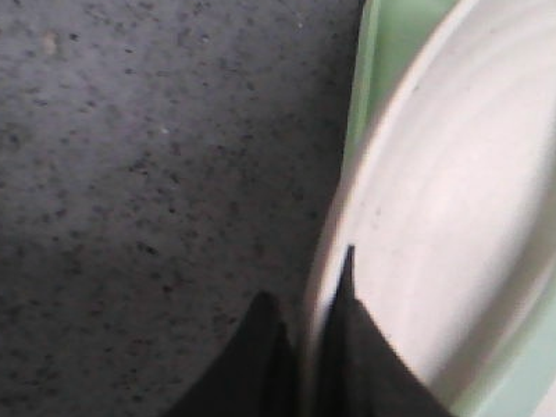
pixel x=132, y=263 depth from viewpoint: 19.4 centimeters
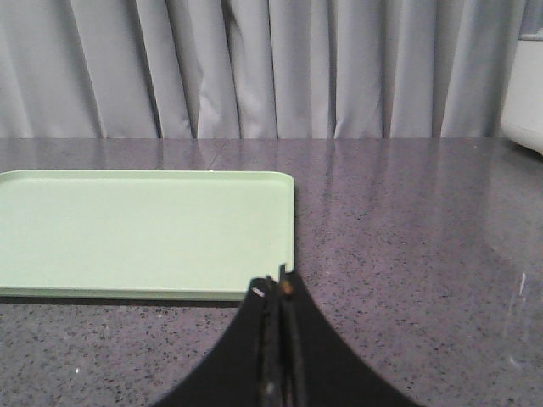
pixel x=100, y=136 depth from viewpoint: 78.9 centimeters
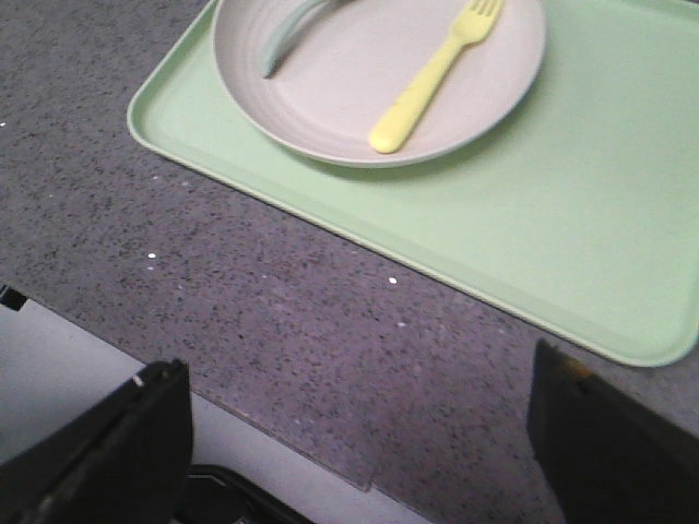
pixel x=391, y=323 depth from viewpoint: 31.5 centimeters
